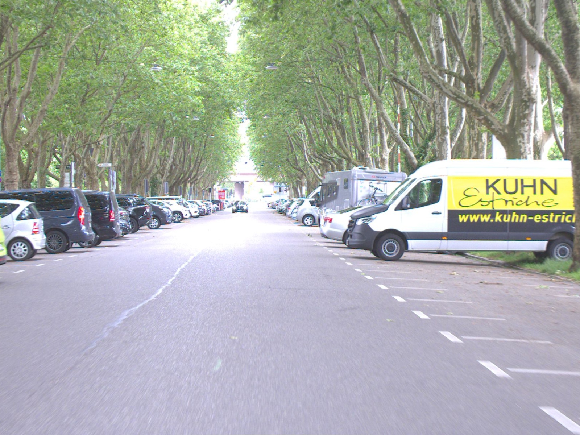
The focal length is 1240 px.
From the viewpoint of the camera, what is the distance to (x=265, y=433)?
7994 millimetres

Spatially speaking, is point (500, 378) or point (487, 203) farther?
point (487, 203)

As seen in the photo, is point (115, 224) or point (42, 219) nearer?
point (42, 219)

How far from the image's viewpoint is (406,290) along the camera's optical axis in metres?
20.1

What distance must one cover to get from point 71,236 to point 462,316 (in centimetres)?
2178

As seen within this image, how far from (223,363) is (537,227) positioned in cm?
2101

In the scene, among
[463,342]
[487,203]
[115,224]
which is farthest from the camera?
[115,224]

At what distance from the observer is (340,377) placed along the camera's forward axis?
34.3 ft

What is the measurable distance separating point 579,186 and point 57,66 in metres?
37.3

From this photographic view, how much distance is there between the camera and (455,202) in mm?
31067

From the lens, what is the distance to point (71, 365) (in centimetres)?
1114

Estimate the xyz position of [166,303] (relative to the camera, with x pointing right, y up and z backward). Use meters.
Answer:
(-1.71, -1.18, -17.14)

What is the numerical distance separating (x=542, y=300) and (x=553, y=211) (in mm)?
11901

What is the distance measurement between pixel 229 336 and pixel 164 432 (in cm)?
522

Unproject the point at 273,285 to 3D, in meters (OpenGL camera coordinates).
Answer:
(-0.28, -1.11, -20.41)

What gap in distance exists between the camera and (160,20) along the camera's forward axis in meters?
66.9

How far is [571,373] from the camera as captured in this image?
11151mm

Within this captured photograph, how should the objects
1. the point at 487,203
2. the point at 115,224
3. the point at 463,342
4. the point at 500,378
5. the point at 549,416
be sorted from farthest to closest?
1. the point at 115,224
2. the point at 487,203
3. the point at 463,342
4. the point at 500,378
5. the point at 549,416

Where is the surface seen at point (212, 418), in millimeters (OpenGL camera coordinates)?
(-533, -1380, -8600)

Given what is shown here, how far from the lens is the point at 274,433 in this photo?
26.4 feet

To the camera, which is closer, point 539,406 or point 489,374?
point 539,406

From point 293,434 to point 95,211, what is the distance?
94.2 feet

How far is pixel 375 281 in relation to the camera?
72.1ft
